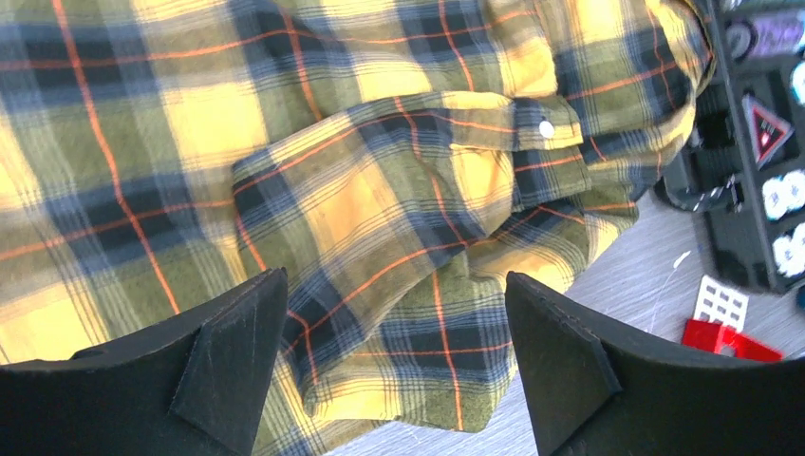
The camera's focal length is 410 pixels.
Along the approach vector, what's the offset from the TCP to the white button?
Close to 191 mm.

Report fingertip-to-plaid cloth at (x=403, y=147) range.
I estimate 139 mm.

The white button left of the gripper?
No.

